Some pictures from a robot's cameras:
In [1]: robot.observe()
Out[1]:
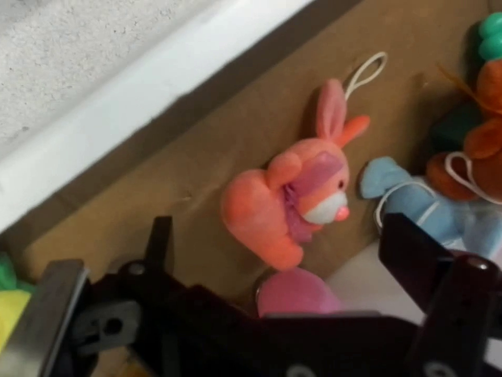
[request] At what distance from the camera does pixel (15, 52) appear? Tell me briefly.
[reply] Roughly 0.551 meters from the viewpoint.
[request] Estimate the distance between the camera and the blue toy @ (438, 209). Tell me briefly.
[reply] It's roughly 0.191 meters from the lens.
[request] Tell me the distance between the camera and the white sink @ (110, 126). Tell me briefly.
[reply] 0.086 meters or so.
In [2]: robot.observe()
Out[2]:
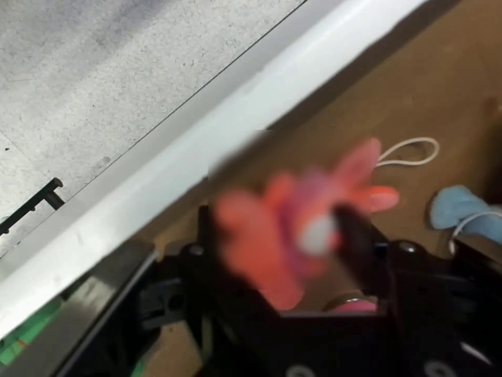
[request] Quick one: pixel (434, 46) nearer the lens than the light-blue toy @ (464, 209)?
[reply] yes
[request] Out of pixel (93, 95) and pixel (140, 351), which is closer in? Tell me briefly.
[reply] Pixel (140, 351) is the nearer one.
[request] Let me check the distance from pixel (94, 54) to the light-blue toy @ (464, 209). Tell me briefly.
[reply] ~0.592 meters
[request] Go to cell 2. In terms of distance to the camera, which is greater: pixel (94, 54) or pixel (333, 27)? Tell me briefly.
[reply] The farther one is pixel (94, 54).
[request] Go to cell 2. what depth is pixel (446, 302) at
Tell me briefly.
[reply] The depth is 0.096 meters.
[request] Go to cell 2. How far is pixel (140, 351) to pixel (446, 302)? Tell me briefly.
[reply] Approximately 0.081 meters.
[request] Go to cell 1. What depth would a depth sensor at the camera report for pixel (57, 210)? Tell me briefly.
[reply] Around 0.154 meters.
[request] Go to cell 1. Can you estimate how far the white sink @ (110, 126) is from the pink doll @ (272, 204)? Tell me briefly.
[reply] Around 0.091 meters, point to point.
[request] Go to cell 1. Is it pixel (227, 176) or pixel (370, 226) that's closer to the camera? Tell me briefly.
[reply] Pixel (227, 176) is in front.
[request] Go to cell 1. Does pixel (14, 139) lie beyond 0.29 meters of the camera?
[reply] yes
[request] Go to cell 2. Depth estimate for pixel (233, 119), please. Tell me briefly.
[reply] The camera is 0.098 meters from pixel (233, 119).
